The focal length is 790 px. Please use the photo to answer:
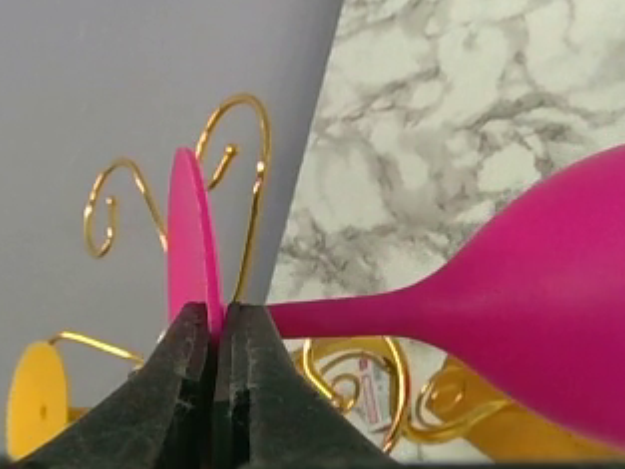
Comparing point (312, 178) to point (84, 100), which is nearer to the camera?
point (84, 100)

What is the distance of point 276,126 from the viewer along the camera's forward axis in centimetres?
86.4

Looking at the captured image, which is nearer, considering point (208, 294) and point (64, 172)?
point (208, 294)

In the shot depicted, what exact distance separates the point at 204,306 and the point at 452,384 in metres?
0.488

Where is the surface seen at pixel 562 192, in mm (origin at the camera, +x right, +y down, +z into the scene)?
(50, -8, 161)

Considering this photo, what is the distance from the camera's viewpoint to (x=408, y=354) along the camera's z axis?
67.3cm

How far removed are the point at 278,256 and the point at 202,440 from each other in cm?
74.9

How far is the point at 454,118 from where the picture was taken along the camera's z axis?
693 mm

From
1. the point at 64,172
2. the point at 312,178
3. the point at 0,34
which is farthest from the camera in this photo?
the point at 312,178

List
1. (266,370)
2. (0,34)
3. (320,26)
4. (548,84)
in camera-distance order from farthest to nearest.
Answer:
(320,26)
(0,34)
(548,84)
(266,370)

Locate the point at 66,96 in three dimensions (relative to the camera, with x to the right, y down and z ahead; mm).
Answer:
(-229, -129, 718)

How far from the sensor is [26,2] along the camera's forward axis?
0.684 metres

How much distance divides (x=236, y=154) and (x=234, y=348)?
28.51 inches

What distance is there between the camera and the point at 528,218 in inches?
6.33

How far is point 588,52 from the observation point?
60.5 cm

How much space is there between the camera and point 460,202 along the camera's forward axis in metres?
0.668

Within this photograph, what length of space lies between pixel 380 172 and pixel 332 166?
0.071 m

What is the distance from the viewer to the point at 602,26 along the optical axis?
23.66 inches

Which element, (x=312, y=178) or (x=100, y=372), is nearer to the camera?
(x=100, y=372)

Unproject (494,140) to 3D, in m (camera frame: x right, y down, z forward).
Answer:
(0.148, -0.077, 0.654)

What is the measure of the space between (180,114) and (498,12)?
0.321 m

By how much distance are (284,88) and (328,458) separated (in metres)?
0.808

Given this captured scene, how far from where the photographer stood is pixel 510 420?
0.566 m
